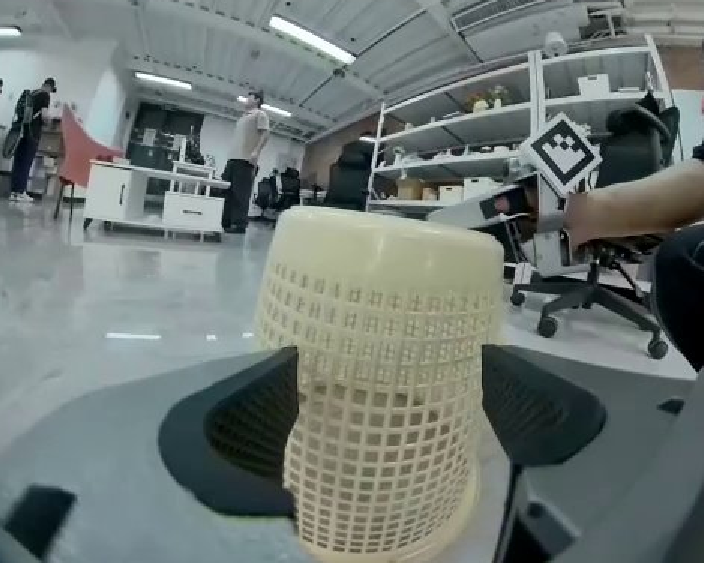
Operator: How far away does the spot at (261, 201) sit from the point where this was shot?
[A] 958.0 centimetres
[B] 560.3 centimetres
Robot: [B]
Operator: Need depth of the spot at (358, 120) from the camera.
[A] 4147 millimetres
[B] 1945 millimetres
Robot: [A]
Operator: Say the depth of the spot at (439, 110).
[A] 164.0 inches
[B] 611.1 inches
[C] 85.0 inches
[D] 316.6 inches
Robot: [C]
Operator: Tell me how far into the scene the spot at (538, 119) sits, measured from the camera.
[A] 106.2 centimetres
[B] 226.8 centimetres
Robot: [A]
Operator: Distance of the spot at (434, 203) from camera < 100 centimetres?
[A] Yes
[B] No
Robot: [B]
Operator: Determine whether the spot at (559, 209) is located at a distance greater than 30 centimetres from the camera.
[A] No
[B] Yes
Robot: [A]
